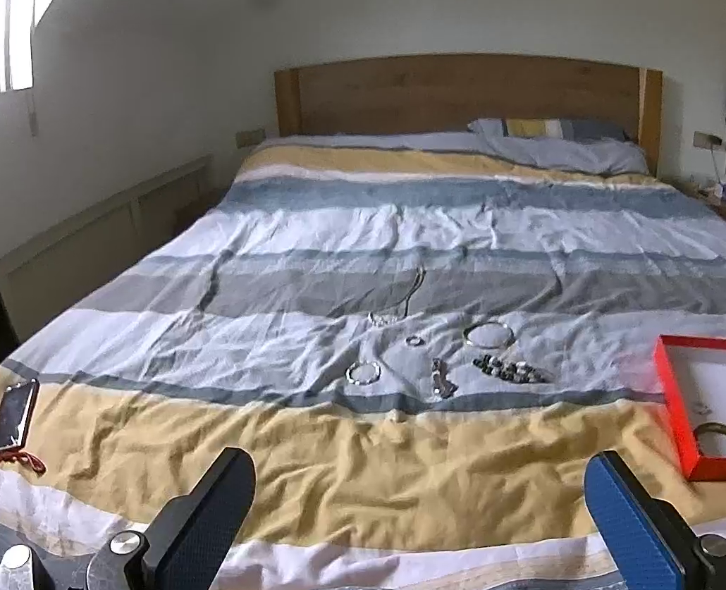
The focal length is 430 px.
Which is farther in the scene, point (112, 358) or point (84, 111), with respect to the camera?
point (84, 111)

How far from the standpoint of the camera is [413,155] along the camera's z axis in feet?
5.243

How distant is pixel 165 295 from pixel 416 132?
58.89 inches

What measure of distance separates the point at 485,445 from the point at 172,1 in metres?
2.334

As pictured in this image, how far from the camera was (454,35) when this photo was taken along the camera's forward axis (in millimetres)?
1735

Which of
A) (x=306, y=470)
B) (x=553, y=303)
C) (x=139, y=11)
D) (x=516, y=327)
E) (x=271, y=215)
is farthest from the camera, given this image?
(x=139, y=11)

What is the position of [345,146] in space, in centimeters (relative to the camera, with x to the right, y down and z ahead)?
(-8.0, -60.0, 169.0)

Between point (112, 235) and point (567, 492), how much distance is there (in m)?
1.777

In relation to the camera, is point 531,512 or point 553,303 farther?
point 553,303

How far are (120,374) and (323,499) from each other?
0.374 m

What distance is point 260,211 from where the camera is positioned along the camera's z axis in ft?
4.076

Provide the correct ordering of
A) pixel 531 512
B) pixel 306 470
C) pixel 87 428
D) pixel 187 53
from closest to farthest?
pixel 531 512
pixel 306 470
pixel 87 428
pixel 187 53

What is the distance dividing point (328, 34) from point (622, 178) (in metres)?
1.480

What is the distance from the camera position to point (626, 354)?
482 millimetres

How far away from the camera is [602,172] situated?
1487mm

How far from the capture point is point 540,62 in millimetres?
1661

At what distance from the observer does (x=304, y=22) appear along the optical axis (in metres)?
1.830

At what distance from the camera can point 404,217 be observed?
3.493ft

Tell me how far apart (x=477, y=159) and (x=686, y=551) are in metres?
1.642

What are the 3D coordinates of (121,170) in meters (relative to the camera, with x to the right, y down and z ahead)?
(-1.019, -0.529, 1.568)

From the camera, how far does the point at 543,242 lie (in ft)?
2.799

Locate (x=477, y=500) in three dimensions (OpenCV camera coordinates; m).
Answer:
(0.090, 0.166, 0.316)

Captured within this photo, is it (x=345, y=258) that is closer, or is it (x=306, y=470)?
(x=306, y=470)
